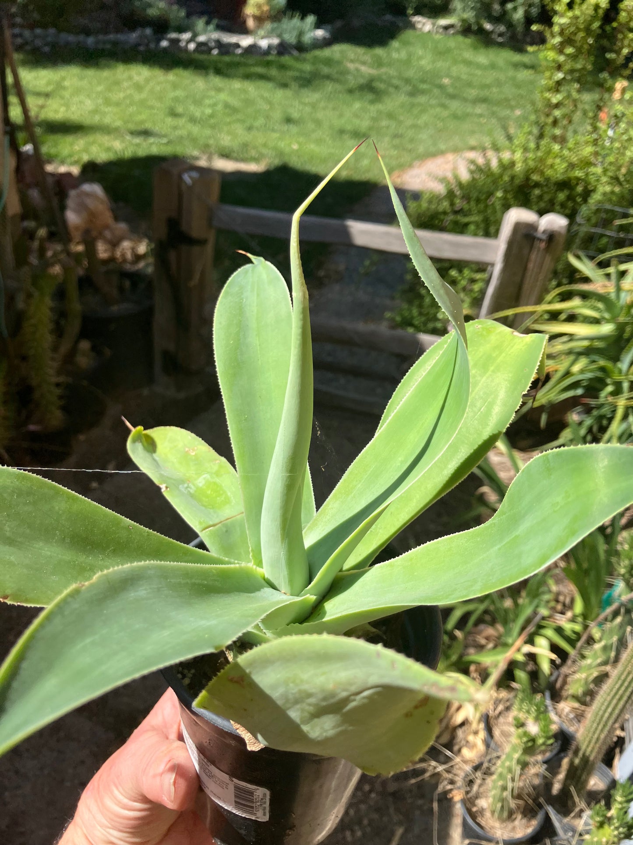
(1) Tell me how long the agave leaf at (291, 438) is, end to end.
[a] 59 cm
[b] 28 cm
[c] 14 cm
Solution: b
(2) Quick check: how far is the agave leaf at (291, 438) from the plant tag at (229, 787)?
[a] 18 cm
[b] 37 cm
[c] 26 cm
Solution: c
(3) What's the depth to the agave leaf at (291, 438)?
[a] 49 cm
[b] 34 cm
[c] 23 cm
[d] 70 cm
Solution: a
